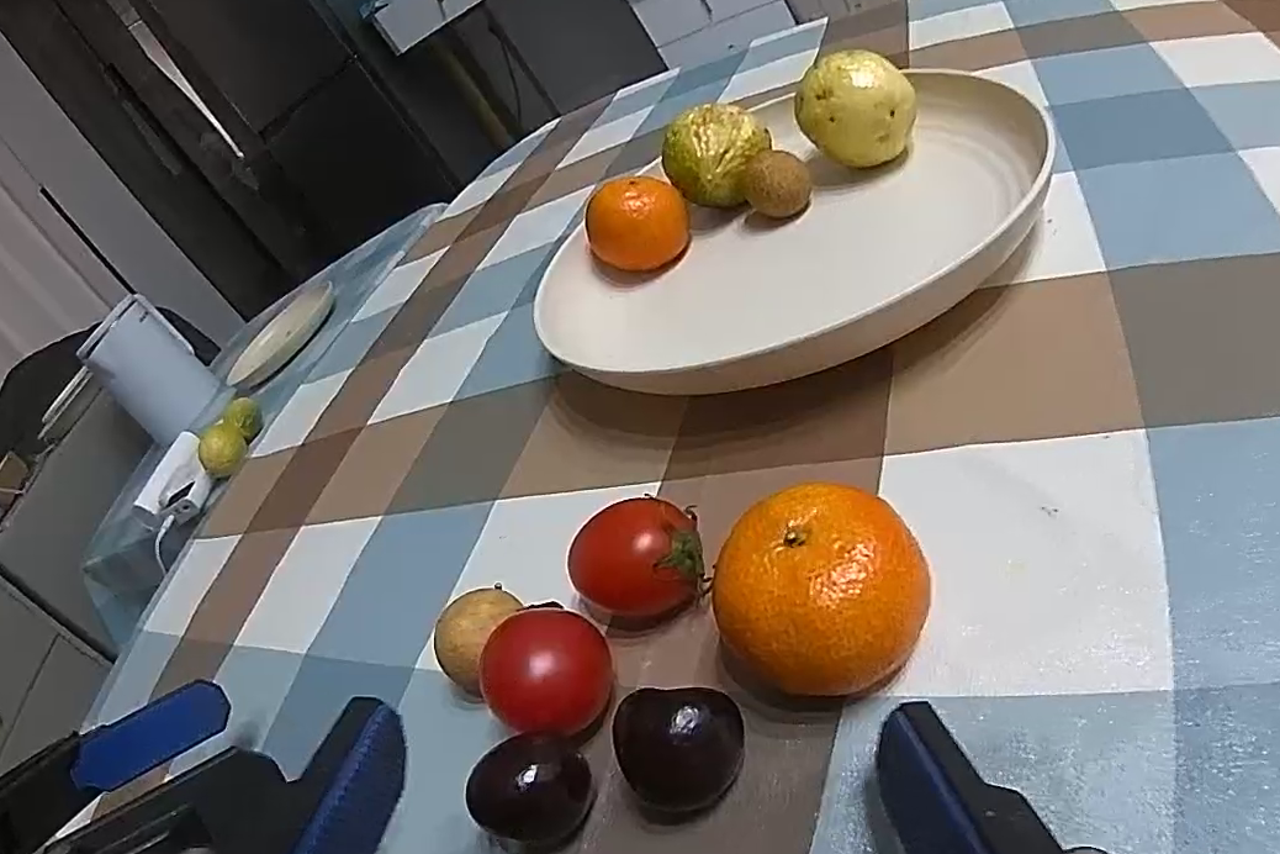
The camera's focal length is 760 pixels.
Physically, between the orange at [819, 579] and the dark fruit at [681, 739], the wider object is the orange.
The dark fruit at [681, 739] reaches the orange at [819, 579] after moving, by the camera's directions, 0.9 in to the right, 1.2 in up and 0.3 in back.
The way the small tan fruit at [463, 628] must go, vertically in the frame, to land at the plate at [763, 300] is up.
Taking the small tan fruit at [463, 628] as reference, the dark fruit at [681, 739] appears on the right side in the photo.
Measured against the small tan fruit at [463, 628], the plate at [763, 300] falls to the right in the image.
